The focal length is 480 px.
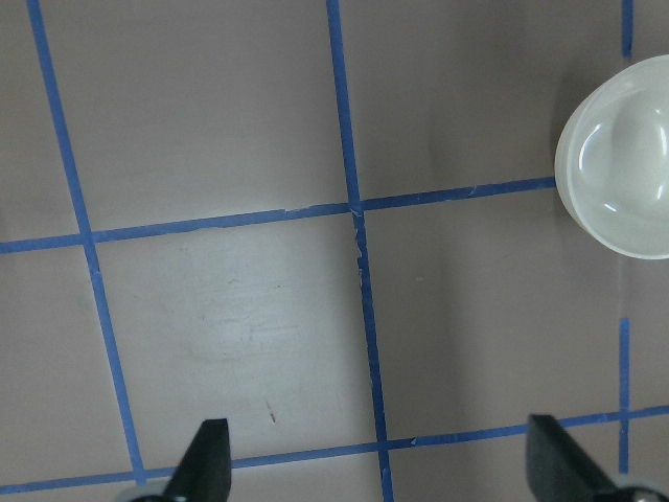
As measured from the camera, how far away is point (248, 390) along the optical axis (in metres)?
0.490

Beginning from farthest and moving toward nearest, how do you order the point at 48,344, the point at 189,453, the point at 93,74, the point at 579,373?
the point at 579,373 > the point at 48,344 > the point at 93,74 > the point at 189,453

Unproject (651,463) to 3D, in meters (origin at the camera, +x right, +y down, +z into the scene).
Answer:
(0.342, 0.230, 0.525)

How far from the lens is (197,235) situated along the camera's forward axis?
0.464m

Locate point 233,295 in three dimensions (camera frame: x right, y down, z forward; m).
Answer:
(-0.102, 0.042, 0.475)

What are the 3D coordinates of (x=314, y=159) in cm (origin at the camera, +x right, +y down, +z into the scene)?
(-2.2, -8.9, 45.9)

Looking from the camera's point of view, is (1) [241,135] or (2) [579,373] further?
(2) [579,373]

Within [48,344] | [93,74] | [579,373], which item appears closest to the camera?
[93,74]

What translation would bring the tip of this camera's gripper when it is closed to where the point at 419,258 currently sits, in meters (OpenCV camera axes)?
(0.069, -0.052, 0.319)

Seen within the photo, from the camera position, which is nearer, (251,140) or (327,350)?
(251,140)

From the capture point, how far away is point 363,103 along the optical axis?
1.488 ft

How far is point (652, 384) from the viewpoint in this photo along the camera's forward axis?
512 mm

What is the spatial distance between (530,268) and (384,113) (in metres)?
0.212

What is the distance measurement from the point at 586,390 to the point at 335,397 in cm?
26.5

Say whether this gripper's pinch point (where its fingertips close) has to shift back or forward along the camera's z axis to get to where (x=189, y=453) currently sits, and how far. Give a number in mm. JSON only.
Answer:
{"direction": "back", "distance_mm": 37}

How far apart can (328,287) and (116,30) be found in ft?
0.996

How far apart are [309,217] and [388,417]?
222 mm

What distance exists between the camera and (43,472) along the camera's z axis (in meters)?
0.492

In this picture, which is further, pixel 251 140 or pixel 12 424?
pixel 12 424

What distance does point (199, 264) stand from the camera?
469 mm

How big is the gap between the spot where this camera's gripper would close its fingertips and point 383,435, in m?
0.370

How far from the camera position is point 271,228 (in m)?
0.467

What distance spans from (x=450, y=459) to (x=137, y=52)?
50.4cm

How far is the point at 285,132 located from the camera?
0.454 metres

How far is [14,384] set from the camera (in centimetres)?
47.7

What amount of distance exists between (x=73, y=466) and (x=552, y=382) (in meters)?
0.500

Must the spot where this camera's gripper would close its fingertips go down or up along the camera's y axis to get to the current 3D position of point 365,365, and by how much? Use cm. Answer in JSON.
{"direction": "down", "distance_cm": 5.7}
